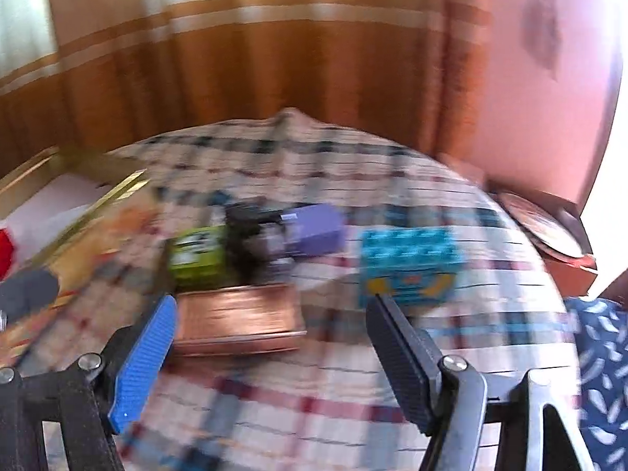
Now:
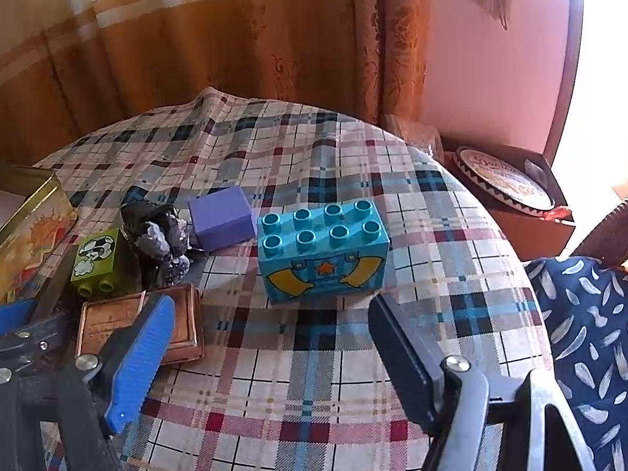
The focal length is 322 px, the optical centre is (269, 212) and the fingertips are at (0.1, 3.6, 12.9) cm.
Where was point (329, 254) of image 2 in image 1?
[416, 268]
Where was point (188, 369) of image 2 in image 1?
[285, 359]
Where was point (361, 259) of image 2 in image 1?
[440, 275]
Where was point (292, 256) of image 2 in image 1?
[388, 266]
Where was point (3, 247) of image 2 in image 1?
[88, 229]
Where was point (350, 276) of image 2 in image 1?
[428, 288]
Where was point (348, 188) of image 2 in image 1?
[421, 217]
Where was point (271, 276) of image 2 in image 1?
[368, 282]
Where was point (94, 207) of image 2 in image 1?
[177, 204]
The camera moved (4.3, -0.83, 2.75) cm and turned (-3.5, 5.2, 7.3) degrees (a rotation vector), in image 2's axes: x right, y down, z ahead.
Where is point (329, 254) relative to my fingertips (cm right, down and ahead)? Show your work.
In image 1: (416, 268)
Lens distortion: too large to triangulate
Depth by eye ≈ 14.4 cm
Right of the camera = (x − centre x) × depth ÷ focal length = (329 − 269) × 14.4 ÷ 322 = 2.7 cm
Down from the camera = (y − centre y) × depth ÷ focal length = (254 − 212) × 14.4 ÷ 322 = 1.9 cm
From the fingertips = (right, down, depth) − fingertips = (2.7, 1.9, 14.4) − (0.1, 3.6, 12.9) = (2.6, -1.7, 1.5) cm
If I closed now, would that point be between the fingertips? no
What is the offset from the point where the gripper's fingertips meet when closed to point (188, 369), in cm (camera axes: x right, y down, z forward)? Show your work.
In image 1: (285, 359)
Lens distortion: too large to triangulate
Depth by eye ≈ 14.5 cm
Right of the camera ≈ -4.1 cm
Down from the camera ≈ 8.0 cm
From the fingertips = (right, down, depth) − fingertips = (-4.1, 8.0, 14.5) − (0.1, 3.6, 12.9) = (-4.2, 4.4, 1.6) cm
If I closed now, would that point be between the fingertips? no
